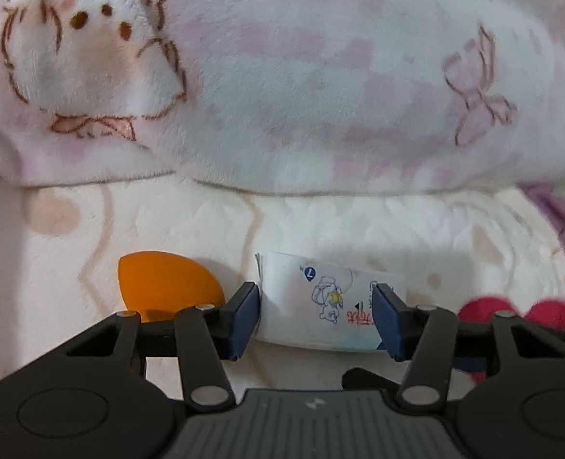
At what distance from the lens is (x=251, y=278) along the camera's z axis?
0.593ft

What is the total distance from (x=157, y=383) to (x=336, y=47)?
174 mm

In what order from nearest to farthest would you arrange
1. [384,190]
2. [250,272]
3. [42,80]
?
1. [42,80]
2. [250,272]
3. [384,190]

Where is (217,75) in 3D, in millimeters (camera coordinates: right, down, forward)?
(-30, -67, 147)

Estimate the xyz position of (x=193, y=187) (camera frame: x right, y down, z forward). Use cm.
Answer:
(-4.8, -2.2, 18.7)

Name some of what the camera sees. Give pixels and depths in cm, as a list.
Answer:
- tissue pack [318, 303]: 15.4 cm
- orange sponge [164, 284]: 13.4 cm

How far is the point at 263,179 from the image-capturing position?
19.1cm

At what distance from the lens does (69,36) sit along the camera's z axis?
11.3 cm

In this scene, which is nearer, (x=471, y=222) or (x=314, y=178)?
(x=314, y=178)

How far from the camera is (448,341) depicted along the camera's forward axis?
8.0 cm

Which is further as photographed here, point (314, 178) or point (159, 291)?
point (314, 178)

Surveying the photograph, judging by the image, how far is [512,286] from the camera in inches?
9.47

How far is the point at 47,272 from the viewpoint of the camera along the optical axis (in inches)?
5.73

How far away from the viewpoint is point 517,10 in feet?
0.518

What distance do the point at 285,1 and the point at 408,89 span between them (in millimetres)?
79

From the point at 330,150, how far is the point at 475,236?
0.141 metres

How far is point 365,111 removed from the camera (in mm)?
177

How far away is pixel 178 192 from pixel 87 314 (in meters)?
0.078
